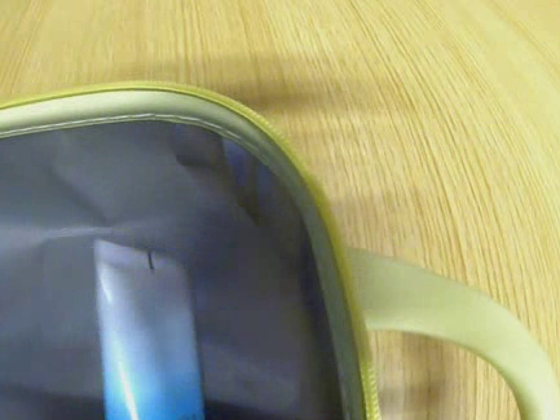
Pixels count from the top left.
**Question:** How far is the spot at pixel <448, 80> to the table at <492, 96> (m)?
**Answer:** 0.027 metres

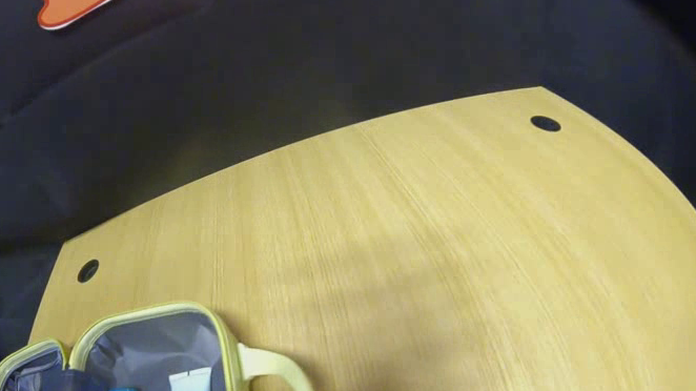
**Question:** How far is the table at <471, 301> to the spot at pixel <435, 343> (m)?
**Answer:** 0.057 metres

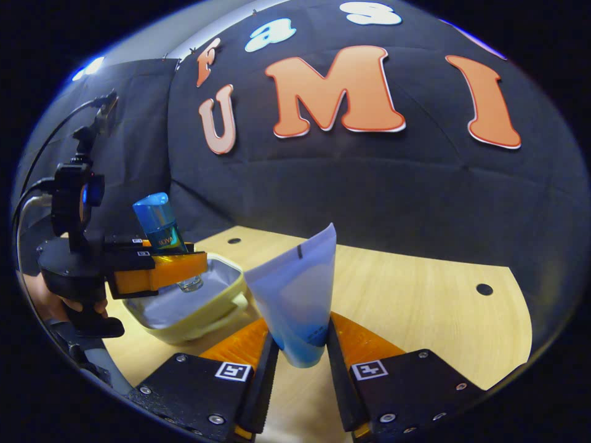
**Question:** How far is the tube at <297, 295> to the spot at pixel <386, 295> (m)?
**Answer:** 0.332 metres

